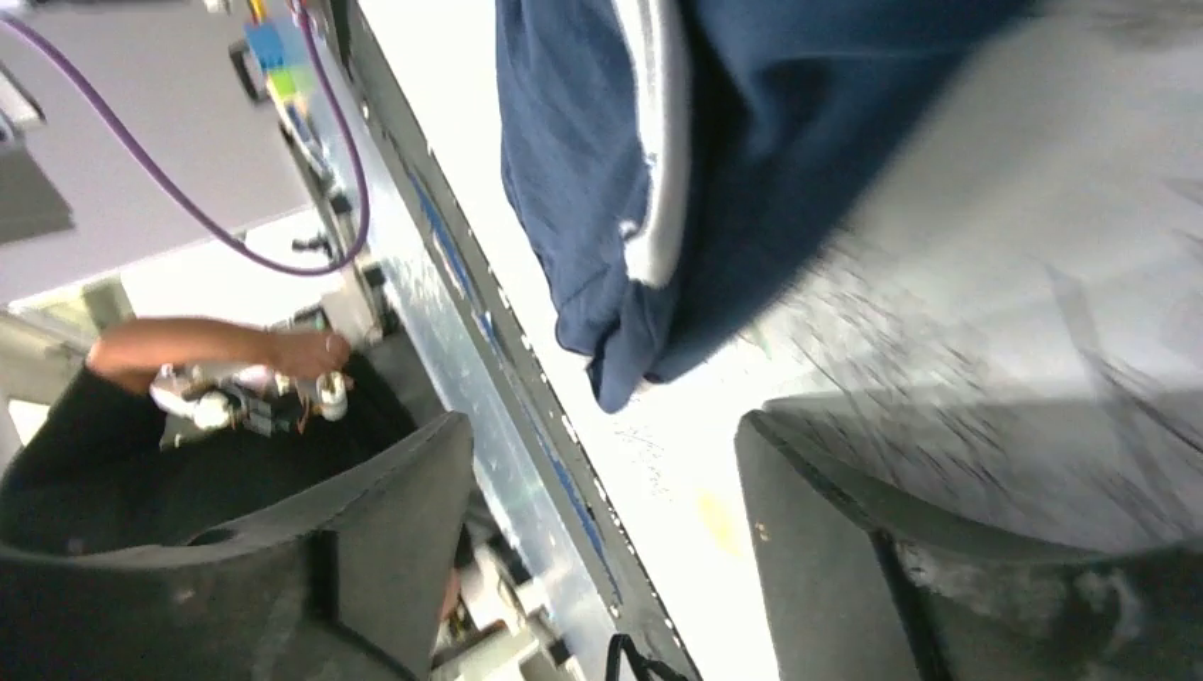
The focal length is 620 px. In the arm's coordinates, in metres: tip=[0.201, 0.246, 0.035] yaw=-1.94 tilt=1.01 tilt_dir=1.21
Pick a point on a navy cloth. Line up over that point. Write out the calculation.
Navy cloth: pixel (820, 71)
Going straight down, the gripper lands at: (710, 365)
Offset right in the picture ≈ 0.023 m
Offset up in the picture ≈ 0.091 m
Picture right, in the arm's axes = (cos(yaw), sin(yaw)) = (cos(-1.94), sin(-1.94)) = (-0.361, -0.933)
Picture up, in the arm's axes = (-sin(yaw), cos(yaw)) = (0.933, -0.361)
Move = offset right × picture right + offset up × picture up = 0.023 × (-0.361, -0.933) + 0.091 × (0.933, -0.361) = (0.077, -0.054) m
New position = tip + move = (0.201, 0.246) + (0.077, -0.054) = (0.278, 0.192) m
Length of the move = √(0.077² + (-0.054)²) = 0.094 m
Lined up already (within 0.02 m)? 0.094 ≥ 0.02, so no
